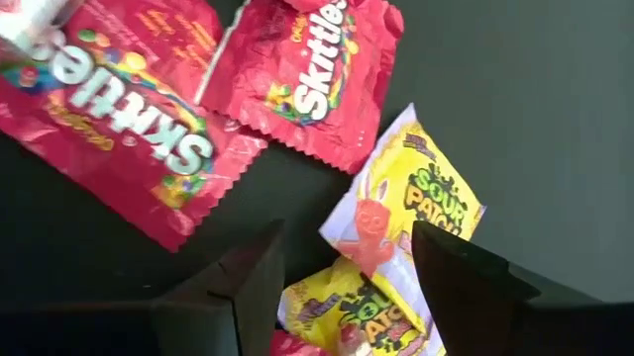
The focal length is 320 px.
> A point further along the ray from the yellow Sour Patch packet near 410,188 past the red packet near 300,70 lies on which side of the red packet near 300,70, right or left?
left
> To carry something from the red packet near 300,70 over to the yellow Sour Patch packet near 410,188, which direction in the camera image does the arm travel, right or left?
right
